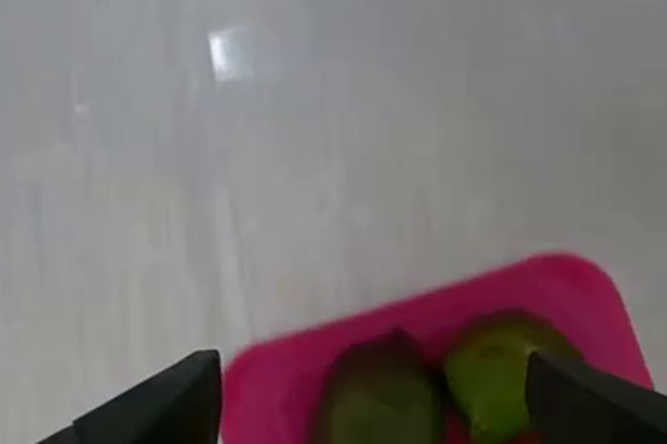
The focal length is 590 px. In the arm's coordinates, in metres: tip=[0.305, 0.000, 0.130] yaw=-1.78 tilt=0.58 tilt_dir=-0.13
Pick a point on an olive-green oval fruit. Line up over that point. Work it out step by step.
Olive-green oval fruit: pixel (376, 434)
Spot straight below the gripper: (370, 401)
Offset right in the image ≈ 0.002 m
Offset up in the image ≈ -0.010 m
Image right, in the arm's axes = (cos(yaw), sin(yaw)) = (cos(-1.78), sin(-1.78)) = (-0.208, -0.978)
Image up, in the arm's axes = (-sin(yaw), cos(yaw)) = (0.978, -0.208)
Move = offset right · image right + offset up · image up = 0.002 · (-0.208, -0.978) + (-0.010) · (0.978, -0.208) = (-0.010, 0.000) m
New position = tip + move = (0.305, 0.000) + (-0.010, 0.000) = (0.295, 0.000) m
Distance to move = √((-0.010)² + 0.000²) = 0.010 m
Lined up before moving (within 0.02 m)? 0.010 < 0.02, so yes
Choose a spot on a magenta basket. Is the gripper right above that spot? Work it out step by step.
Magenta basket: pixel (557, 285)
Spot straight below the gripper: (370, 401)
Offset right in the image ≈ 0.063 m
Offset up in the image ≈ 0.038 m
Image right, in the arm's axes = (cos(yaw), sin(yaw)) = (cos(-1.78), sin(-1.78)) = (-0.208, -0.978)
Image up, in the arm's axes = (-sin(yaw), cos(yaw)) = (0.978, -0.208)
Move = offset right · image right + offset up · image up = 0.063 · (-0.208, -0.978) + 0.038 · (0.978, -0.208) = (0.024, -0.070) m
New position = tip + move = (0.305, 0.000) + (0.024, -0.070) = (0.329, -0.070) m
Distance to move = √(0.024² + (-0.070)²) = 0.074 m
Lined up (within 0.02 m)? 0.074 ≥ 0.02, so no
